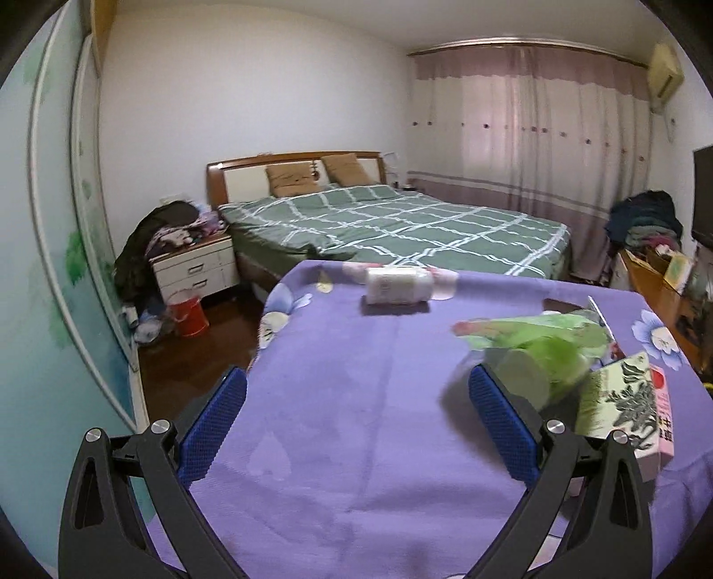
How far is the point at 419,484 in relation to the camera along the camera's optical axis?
143mm

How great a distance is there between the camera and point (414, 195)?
2.603m

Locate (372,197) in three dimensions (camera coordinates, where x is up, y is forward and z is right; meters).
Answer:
(0.867, 2.356, 0.173)

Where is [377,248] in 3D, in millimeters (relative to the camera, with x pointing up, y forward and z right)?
(181, 1087, 95)

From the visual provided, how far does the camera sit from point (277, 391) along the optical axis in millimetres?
224

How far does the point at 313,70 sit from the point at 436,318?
9.357 feet

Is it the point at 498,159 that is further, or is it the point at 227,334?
the point at 498,159

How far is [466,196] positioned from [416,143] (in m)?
0.970

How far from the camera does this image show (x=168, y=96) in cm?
132.7

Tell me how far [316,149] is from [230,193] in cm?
97.5

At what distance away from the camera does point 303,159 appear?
227.4 centimetres

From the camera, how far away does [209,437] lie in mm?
72

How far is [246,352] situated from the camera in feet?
4.658

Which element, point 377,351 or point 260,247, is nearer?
point 377,351

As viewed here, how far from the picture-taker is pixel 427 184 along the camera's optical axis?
10.511 feet

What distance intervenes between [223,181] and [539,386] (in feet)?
7.436

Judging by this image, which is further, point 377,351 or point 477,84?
point 477,84

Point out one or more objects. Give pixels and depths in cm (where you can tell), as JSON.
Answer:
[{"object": "green-and-black printed carton", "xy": [621, 408]}, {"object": "green plastic bag", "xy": [534, 328], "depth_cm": 17.3}, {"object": "red bucket", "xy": [189, 314], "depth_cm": 144.3}, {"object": "purple tablecloth", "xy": [338, 356], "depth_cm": 26.7}, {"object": "white nightstand", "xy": [195, 265], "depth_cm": 160.4}, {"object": "pink box", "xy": [662, 421]}]
